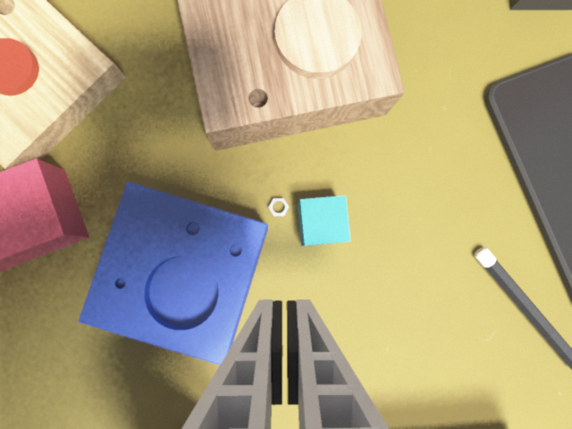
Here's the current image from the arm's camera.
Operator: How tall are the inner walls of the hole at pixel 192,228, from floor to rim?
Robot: 4 mm.
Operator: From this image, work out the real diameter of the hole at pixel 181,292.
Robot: 34 mm.
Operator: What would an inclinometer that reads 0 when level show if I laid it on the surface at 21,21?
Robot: 0°.
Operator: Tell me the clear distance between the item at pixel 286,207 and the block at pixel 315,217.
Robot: 5 mm.
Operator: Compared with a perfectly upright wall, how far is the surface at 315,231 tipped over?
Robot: 90°.
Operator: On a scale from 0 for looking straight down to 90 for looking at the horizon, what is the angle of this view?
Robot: 6°.
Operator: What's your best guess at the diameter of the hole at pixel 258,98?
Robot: 9 mm.
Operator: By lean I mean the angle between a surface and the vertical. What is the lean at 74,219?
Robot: 0°.
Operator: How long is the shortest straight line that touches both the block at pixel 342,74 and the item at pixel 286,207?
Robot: 34 mm.
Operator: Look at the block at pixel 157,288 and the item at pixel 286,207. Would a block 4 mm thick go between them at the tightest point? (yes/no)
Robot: Yes.
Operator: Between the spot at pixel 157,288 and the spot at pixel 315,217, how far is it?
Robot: 83 mm.
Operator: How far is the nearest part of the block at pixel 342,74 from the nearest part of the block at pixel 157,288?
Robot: 33 mm.
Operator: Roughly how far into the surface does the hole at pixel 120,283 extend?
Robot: 4 mm.
